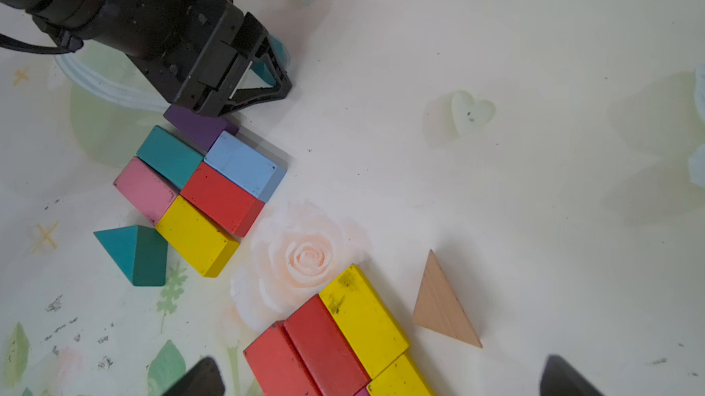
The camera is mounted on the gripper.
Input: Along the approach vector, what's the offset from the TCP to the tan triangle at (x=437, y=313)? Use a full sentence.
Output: Along where the gripper points, the separation between its tips and the tan triangle at (x=437, y=313) is 8.2 cm.
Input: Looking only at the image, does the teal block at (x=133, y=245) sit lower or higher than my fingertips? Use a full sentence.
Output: The teal block at (x=133, y=245) is higher in the image.
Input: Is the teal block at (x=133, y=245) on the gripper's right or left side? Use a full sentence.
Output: Relative to the gripper, the teal block at (x=133, y=245) is on the left.
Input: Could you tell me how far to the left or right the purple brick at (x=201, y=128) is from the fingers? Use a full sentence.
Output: Measured sideways from the fingers, the position of the purple brick at (x=201, y=128) is 14.6 cm to the left.
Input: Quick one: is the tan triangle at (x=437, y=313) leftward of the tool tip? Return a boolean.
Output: false
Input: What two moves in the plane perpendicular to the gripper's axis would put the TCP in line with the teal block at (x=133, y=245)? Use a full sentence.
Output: In the gripper's frame, pointing the fingers straight at the teal block at (x=133, y=245) calls for a shift of 17.8 cm to the left and 6.5 cm down.
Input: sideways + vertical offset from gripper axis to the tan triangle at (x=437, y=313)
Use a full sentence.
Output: The in-plane displacement from the gripper axis to the tan triangle at (x=437, y=313) amounts to 3.2 cm to the right and 6.7 cm down.
